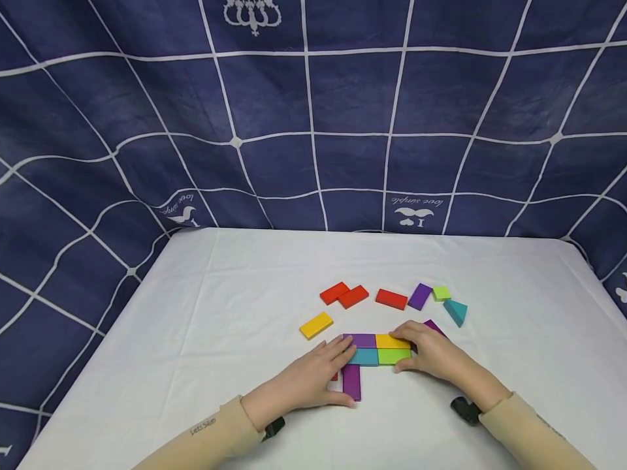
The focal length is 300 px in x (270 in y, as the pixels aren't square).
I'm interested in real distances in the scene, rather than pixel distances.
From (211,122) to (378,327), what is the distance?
51.7 cm

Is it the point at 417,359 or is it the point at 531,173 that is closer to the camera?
the point at 417,359

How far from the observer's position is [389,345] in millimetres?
532

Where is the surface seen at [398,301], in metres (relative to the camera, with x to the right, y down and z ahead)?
(0.173, 0.150, 0.604)

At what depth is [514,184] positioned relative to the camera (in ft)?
1.918

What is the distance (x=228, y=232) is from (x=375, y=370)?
1.698ft

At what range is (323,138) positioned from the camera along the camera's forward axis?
0.611 m

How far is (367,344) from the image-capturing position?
53.7 centimetres

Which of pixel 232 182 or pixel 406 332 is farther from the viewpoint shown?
pixel 232 182

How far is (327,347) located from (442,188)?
17.34 inches

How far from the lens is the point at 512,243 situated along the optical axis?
714 mm

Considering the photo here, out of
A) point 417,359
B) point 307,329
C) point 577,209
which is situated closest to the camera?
point 417,359

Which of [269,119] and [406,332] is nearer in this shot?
[406,332]

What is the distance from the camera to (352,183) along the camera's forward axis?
0.684 metres

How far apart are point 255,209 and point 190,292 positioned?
26.0 centimetres

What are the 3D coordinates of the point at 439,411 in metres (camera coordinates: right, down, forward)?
(0.197, 0.305, 0.457)

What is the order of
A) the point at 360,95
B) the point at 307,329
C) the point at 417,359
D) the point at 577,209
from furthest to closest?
1. the point at 577,209
2. the point at 307,329
3. the point at 360,95
4. the point at 417,359

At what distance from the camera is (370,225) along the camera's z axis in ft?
2.614

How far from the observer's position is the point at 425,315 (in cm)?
58.0

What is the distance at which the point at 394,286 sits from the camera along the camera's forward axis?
24.62 inches

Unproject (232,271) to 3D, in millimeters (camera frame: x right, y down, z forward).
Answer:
(-186, 95, 706)

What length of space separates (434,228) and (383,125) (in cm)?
32.6

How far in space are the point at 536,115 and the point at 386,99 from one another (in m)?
0.249
